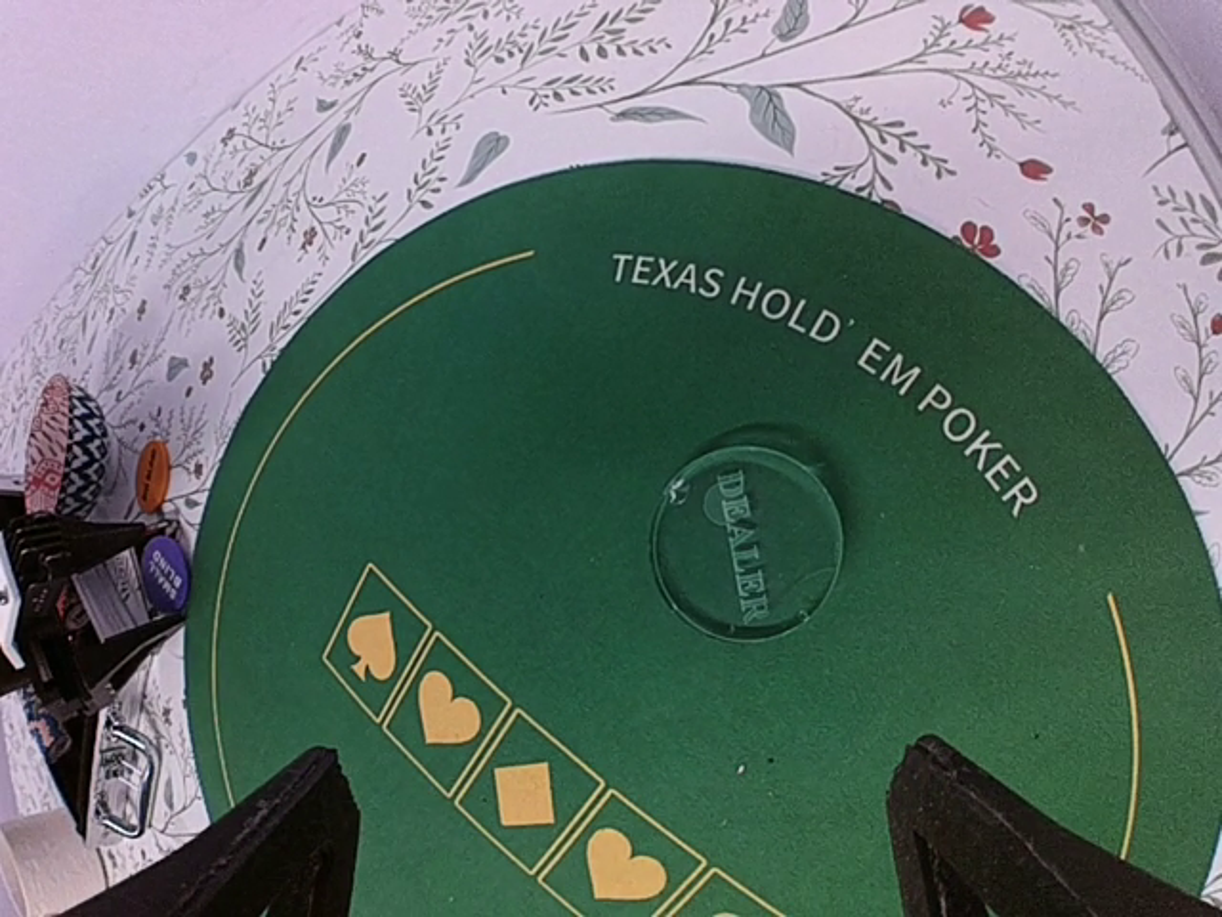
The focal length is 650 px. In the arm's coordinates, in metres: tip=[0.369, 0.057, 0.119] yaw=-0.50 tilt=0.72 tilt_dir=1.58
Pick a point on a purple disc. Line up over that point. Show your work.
Purple disc: pixel (163, 568)
Spot straight below the gripper: (760, 676)
Gap right in the image ~ -0.343 m
Gap up in the image ~ 0.029 m
Image right, in the arm's axes = (cos(yaw), sin(yaw)) = (cos(-0.50), sin(-0.50)) = (0.878, -0.479)
Image up, in the arm's axes = (-sin(yaw), cos(yaw)) = (0.479, 0.878)
Move = gap right * image right + gap up * image up = -0.343 * (0.878, -0.479) + 0.029 * (0.479, 0.878) = (-0.287, 0.190) m
Goal = tip + move = (0.369, 0.057) + (-0.287, 0.190) = (0.082, 0.247) m
Distance to move = sqrt((-0.287)**2 + 0.190**2) = 0.344 m
Lined up to begin with (within 0.02 m)? 0.344 >= 0.02, so no
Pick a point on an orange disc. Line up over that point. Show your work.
Orange disc: pixel (155, 459)
Spot straight below the gripper: (760, 676)
Gap right in the image ~ -0.370 m
Gap up in the image ~ 0.099 m
Image right, in the arm's axes = (cos(yaw), sin(yaw)) = (cos(-0.50), sin(-0.50)) = (0.878, -0.479)
Image up, in the arm's axes = (-sin(yaw), cos(yaw)) = (0.479, 0.878)
Move = gap right * image right + gap up * image up = -0.370 * (0.878, -0.479) + 0.099 * (0.479, 0.878) = (-0.277, 0.264) m
Goal = tip + move = (0.369, 0.057) + (-0.277, 0.264) = (0.092, 0.321) m
Distance to move = sqrt((-0.277)**2 + 0.264**2) = 0.383 m
Lined up to begin with (within 0.02 m)? 0.383 >= 0.02, so no
